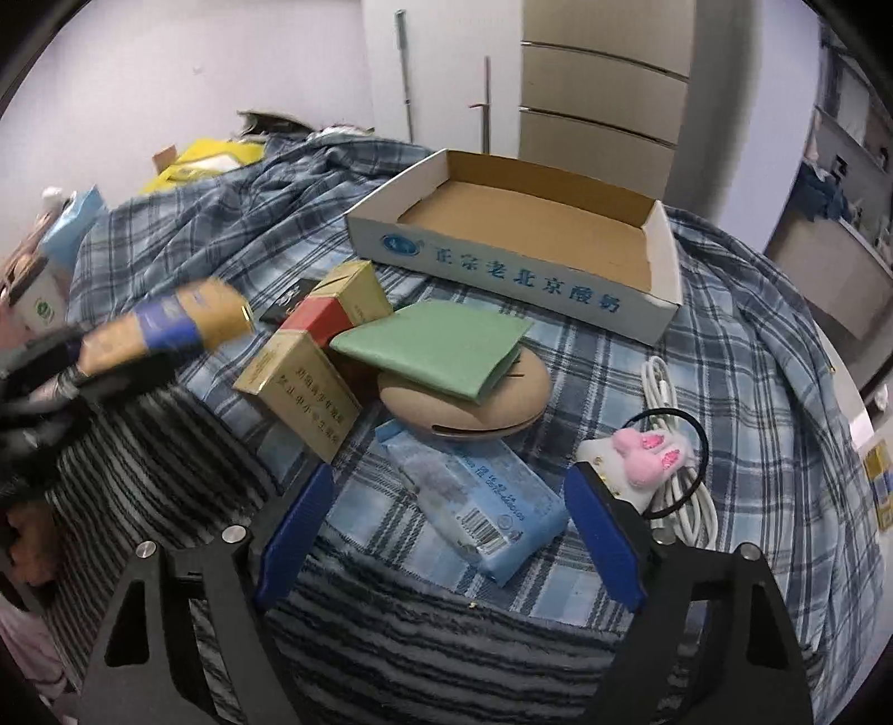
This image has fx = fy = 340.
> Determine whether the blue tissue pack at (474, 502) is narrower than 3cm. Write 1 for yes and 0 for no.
0
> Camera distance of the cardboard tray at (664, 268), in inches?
about 8.5in
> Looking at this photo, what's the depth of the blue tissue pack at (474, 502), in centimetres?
about 12.4cm
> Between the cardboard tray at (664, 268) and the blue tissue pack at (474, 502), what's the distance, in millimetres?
about 224mm
